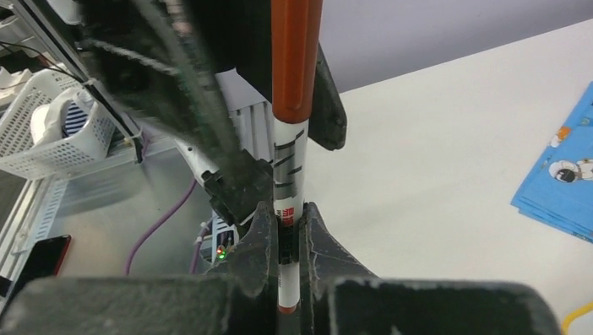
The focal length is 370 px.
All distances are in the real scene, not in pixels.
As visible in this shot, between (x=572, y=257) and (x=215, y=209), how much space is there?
0.424 metres

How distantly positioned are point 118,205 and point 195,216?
181mm

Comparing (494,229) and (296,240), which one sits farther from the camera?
(494,229)

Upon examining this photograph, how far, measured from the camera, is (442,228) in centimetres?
48.5

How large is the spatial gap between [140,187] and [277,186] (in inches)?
26.09

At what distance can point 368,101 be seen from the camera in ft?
2.257

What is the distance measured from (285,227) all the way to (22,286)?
72.0 cm

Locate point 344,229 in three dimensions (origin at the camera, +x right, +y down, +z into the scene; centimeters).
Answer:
(6.8, 9.0, 52.4)

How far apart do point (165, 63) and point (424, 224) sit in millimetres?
447

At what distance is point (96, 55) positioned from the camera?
0.131 meters

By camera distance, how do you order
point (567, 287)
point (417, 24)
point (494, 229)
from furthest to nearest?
point (417, 24) > point (494, 229) > point (567, 287)

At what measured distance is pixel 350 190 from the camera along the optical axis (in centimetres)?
56.7

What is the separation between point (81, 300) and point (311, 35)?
0.074 m

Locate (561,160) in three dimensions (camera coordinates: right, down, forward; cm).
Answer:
(36.2, -0.9, 49.6)

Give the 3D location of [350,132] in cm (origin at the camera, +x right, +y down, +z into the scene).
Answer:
(9.6, -6.1, 64.7)

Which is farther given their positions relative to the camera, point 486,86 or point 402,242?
point 486,86

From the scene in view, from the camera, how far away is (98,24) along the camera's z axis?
12.6cm

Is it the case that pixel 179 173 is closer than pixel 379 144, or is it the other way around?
pixel 379 144

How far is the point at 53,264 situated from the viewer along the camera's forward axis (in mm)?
637

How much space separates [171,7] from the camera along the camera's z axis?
99mm

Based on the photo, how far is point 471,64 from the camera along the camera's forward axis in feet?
2.225

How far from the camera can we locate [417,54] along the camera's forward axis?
2.439 ft

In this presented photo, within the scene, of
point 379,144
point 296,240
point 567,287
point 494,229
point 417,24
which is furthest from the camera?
point 417,24
